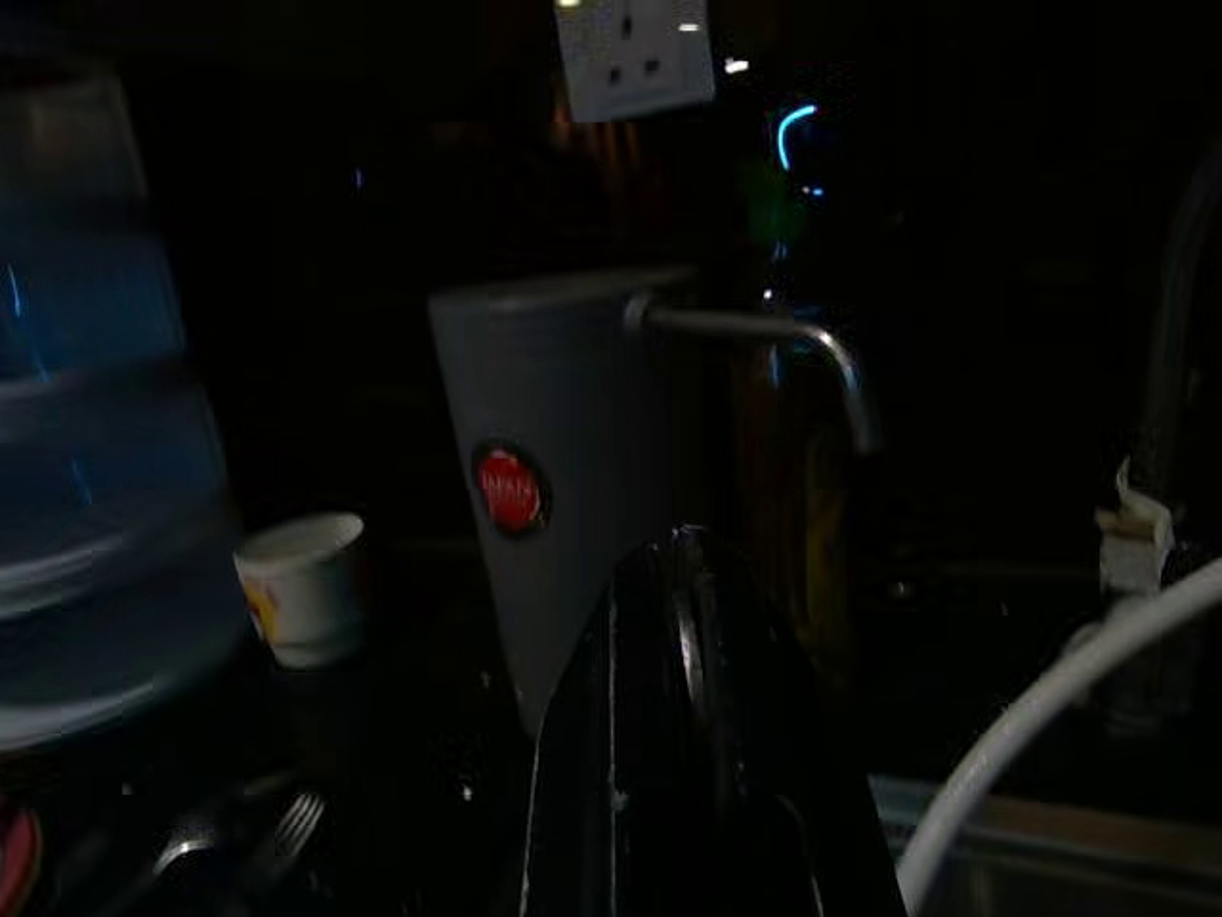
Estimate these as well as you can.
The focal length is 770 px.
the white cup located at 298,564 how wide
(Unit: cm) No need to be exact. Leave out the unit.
7
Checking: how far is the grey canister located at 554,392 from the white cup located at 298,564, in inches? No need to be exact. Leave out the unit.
10
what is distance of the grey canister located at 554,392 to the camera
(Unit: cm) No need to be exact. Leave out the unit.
33
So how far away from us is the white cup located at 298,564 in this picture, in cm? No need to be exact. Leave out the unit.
50
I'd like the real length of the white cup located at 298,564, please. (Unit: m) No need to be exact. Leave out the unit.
0.11
